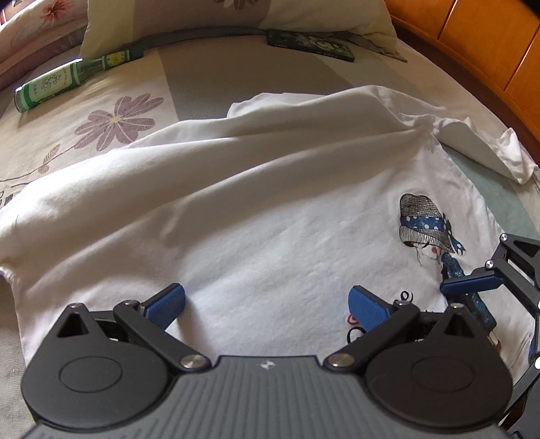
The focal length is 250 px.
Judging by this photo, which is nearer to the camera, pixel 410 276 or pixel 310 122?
pixel 410 276

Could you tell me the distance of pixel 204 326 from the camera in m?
0.136

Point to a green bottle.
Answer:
(64, 80)

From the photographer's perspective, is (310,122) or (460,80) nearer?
(310,122)

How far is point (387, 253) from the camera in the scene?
17.2cm

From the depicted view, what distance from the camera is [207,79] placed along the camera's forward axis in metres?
0.273

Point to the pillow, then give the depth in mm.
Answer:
(303, 13), 340 mm

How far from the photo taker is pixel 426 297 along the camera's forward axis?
0.519 ft

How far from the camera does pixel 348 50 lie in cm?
37.8

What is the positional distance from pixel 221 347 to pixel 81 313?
80 millimetres

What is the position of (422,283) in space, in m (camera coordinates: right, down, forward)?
(0.118, 0.041, 0.163)

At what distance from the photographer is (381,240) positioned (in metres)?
0.178

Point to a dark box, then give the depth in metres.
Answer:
(311, 46), 0.353 metres

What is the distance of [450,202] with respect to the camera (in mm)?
209

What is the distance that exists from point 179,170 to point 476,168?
14.03 inches

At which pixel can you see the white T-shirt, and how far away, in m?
[253,216], 0.174 m

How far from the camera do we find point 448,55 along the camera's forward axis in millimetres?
457

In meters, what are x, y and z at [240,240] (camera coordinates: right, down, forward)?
(-0.018, 0.008, 0.165)

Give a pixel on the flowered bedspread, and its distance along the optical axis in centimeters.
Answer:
[101,101], 24.6 centimeters

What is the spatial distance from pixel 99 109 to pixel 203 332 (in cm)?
29.1

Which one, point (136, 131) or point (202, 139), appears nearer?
point (202, 139)

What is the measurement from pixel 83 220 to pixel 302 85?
28.8cm
